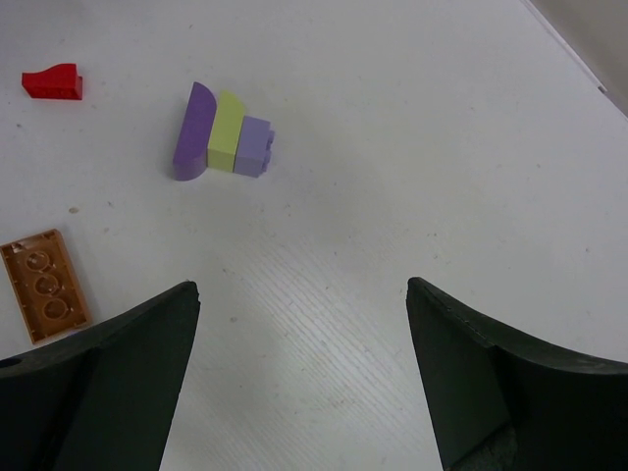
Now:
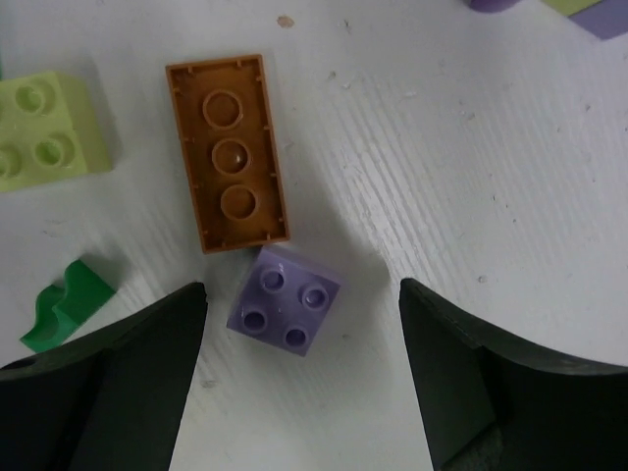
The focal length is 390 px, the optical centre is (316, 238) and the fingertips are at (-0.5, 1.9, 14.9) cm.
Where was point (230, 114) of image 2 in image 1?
[42, 262]
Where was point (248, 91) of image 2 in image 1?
[52, 248]
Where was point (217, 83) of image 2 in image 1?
[32, 249]
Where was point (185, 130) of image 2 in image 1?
[14, 276]
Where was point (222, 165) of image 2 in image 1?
[40, 290]
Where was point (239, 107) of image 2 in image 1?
[47, 257]
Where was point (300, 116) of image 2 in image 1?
[90, 254]
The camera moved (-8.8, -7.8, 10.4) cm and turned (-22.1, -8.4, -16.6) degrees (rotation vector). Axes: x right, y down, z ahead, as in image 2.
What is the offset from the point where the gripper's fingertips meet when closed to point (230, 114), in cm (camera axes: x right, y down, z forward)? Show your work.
Same point in image 1: (42, 262)
Lens distortion: small
Without the rotation = (42, 262) rotated by (22.1, 8.4, 16.6) degrees = (126, 40)
Disparity in x = 126 - 230 = -104 px
Pixels from centre = 126 - 316 = -190 px
Depth = (focal length · move right - pixels from centre · move ahead) / disparity = (390 · (-8.8) - (-190) · 10.4) / (-104) = (-3432 - (-1976)) / (-104) = -1456 / (-104) = 14.0 cm
Right of the camera = (x - centre x) · depth / focal length = (230 - 316) · 14.0 / 390 = -3.1 cm
Down from the camera = (y - centre y) · depth / focal length = (114 - 238) · 14.0 / 390 = -4.5 cm
Offset = (right, down, depth) - fingertips = (-3.1, -4.5, 14.0) - (-0.5, 1.9, 14.9) = (-2.6, -6.4, -0.9) cm
Is that point where the fingertips would close? no
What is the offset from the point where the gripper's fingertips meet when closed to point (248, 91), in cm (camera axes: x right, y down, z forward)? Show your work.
Same point in image 1: (52, 248)
Lens distortion: small
Without the rotation = (52, 248) rotated by (22.1, 8.4, 16.6) degrees = (137, 27)
Disparity in x = 137 - 248 = -111 px
Pixels from centre = 137 - 316 = -179 px
Depth = (focal length · move right - pixels from centre · move ahead) / disparity = (390 · (-8.8) - (-179) · 10.4) / (-111) = (-3432 - (-1861.6)) / (-111) = -1570.4 / (-111) = 14.1 cm
Right of the camera = (x - centre x) · depth / focal length = (248 - 316) · 14.1 / 390 = -2.5 cm
Down from the camera = (y - centre y) · depth / focal length = (91 - 238) · 14.1 / 390 = -5.3 cm
Offset = (right, down, depth) - fingertips = (-2.5, -5.3, 14.1) - (-0.5, 1.9, 14.9) = (-2.0, -7.2, -0.8) cm
Is that point where the fingertips would close? no
